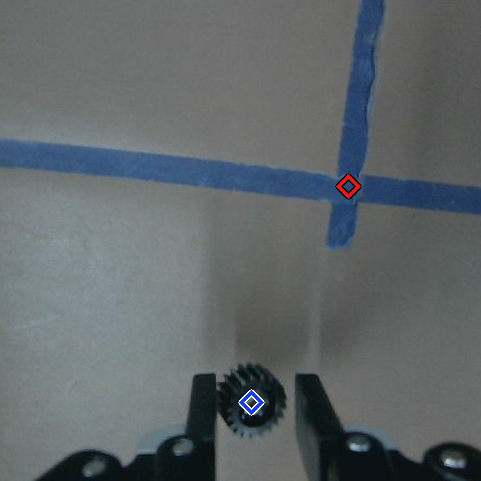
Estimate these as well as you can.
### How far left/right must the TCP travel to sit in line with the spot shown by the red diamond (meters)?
Right by 0.035 m.

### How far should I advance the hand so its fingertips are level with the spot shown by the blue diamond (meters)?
0.007 m.

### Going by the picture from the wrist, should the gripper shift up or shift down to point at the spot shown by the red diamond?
Up.

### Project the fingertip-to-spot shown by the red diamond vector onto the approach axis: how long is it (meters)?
0.026 m.

